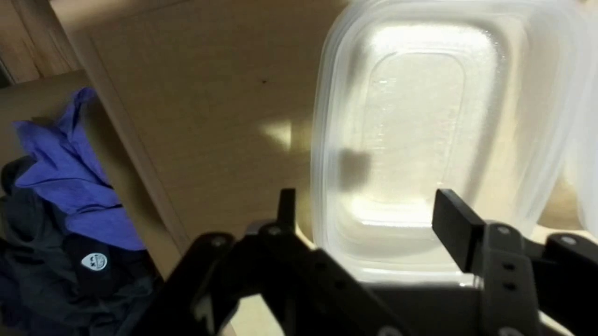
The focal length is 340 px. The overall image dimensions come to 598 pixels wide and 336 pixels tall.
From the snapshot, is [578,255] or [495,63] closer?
[578,255]

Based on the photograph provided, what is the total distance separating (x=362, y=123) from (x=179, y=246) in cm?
21.2

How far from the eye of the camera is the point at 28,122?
0.504 meters

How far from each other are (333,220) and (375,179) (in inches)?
2.16

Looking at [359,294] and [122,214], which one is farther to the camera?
[122,214]

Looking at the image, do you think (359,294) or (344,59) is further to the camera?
(344,59)

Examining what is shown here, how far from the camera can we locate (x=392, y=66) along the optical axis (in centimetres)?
25.1

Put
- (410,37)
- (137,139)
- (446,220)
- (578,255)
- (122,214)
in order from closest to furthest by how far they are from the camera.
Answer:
(578,255) → (446,220) → (410,37) → (137,139) → (122,214)

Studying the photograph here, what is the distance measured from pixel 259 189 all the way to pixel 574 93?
25.5 centimetres

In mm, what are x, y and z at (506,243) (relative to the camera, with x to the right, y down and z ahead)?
(67, 25, 113)

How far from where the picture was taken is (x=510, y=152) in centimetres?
28.0

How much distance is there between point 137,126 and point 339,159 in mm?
167

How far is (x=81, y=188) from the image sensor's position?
485mm

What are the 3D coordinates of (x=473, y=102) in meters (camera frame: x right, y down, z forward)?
(0.131, -0.051, 0.262)

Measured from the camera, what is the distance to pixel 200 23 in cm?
24.1

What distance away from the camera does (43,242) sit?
53.5 cm

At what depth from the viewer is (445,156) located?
0.282 metres

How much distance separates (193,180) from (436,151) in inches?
8.13

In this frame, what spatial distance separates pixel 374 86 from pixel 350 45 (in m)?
0.035

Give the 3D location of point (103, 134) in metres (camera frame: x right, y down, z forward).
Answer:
(-0.206, -0.036, 0.356)

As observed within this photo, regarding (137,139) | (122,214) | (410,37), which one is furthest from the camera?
(122,214)

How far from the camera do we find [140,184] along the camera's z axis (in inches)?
14.88

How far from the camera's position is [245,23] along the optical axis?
24.1 cm
